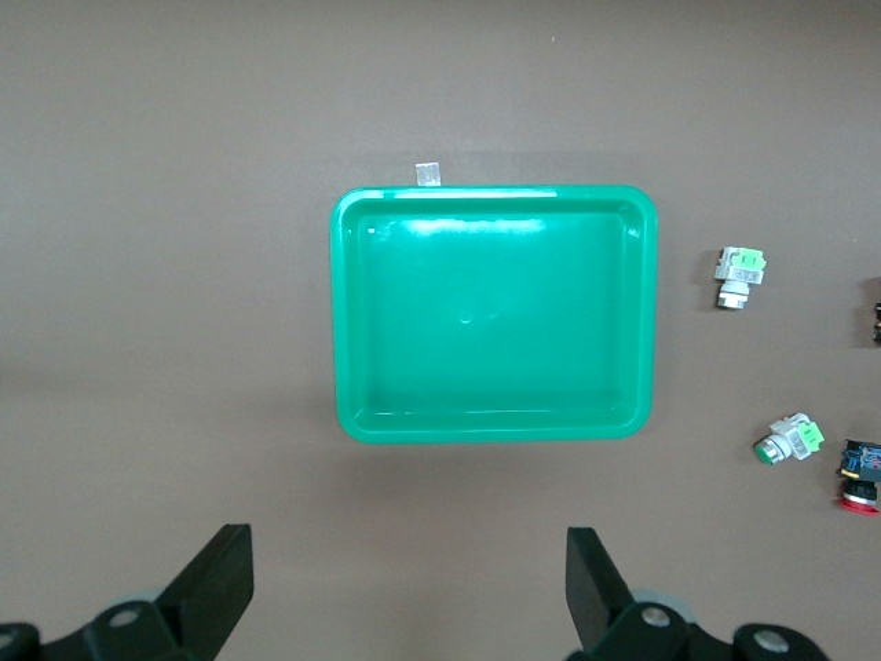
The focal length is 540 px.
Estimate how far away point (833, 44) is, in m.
0.553
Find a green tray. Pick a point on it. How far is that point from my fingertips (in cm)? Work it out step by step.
Where the fingertips would meet: pixel (411, 538), depth ≈ 16.4 cm
Green tray: pixel (493, 306), depth ≈ 57.4 cm
Ahead = object depth − fingertip depth = 57.4 − 16.4 = 41.0 cm
Right of the fingertips ≈ 6.3 cm
Down from the fingertips ≈ -9.5 cm
Total distance = √(ahead² + right² + down²) = √(41.0² + 6.3² + (-9.5)²) = 42.6 cm
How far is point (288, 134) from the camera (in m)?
0.546
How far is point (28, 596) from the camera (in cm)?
59.6
